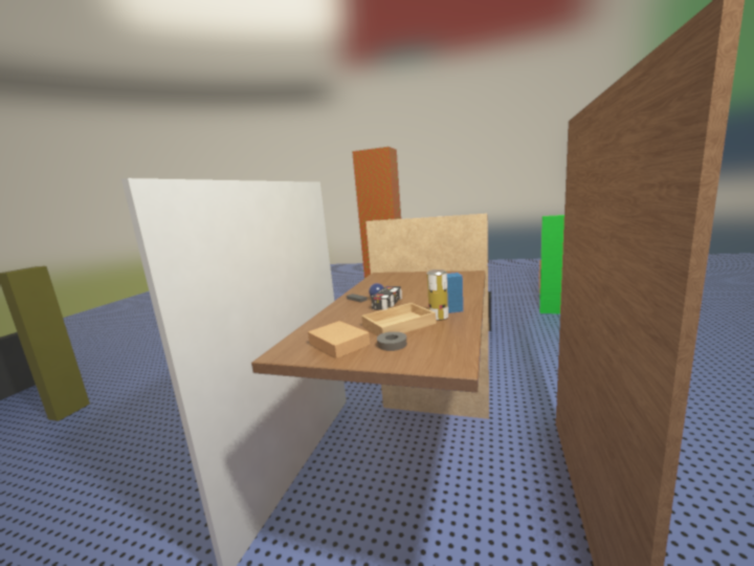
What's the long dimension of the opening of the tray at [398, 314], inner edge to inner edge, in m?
About 0.154 m
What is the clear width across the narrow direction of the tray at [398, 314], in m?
About 0.108 m
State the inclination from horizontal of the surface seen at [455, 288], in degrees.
About 90°
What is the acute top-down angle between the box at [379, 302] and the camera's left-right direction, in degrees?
About 66°
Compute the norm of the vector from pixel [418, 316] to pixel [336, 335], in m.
About 0.272 m
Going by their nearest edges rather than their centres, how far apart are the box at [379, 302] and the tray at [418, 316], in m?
About 0.065 m
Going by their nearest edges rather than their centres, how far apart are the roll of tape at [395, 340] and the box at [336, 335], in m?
About 0.019 m
